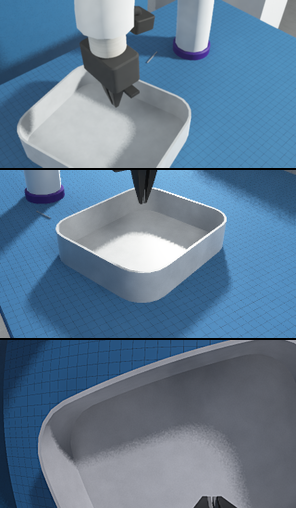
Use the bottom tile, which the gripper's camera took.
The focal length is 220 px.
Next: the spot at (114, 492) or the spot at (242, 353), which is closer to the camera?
spot at (242, 353)

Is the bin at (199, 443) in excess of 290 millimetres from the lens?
No

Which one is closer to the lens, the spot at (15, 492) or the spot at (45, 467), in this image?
spot at (45, 467)

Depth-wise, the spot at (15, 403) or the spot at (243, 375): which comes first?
spot at (243, 375)

